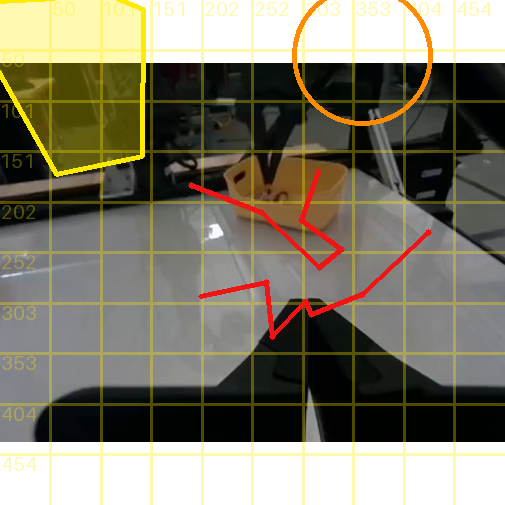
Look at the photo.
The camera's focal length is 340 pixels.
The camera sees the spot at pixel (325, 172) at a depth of 47 centimetres.
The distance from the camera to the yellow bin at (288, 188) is 51 centimetres.
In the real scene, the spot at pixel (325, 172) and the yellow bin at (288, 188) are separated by 7 centimetres, point to point.
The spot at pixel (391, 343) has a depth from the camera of 28 centimetres.
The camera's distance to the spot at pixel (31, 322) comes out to 34 centimetres.
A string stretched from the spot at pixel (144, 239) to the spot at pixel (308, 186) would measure 24 centimetres.
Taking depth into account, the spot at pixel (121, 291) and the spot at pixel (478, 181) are 294 centimetres apart.
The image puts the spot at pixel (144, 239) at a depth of 45 centimetres.
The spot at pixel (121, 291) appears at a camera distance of 37 centimetres.
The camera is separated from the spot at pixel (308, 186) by 50 centimetres.
